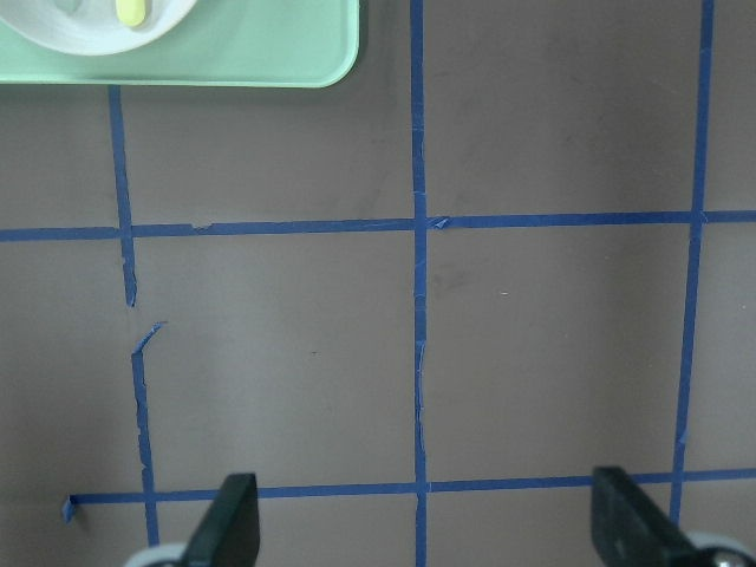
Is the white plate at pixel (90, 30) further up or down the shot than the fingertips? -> up
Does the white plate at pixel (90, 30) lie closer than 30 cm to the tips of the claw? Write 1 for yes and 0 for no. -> 0
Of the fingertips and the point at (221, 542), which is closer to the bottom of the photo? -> the point at (221, 542)
